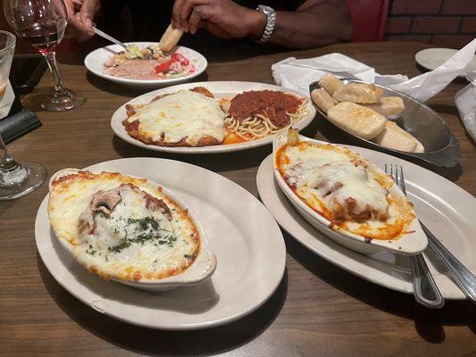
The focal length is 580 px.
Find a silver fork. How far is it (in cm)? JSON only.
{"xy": [419, 264], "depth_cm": 66.1}
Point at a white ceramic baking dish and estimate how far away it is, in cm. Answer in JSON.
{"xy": [347, 236], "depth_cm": 66.3}
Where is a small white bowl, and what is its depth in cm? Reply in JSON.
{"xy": [178, 279], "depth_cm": 59.4}
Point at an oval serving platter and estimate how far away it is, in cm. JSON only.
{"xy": [414, 127], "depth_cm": 99.9}
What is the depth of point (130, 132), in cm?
90.7
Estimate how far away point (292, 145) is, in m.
0.81
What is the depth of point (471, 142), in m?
0.97
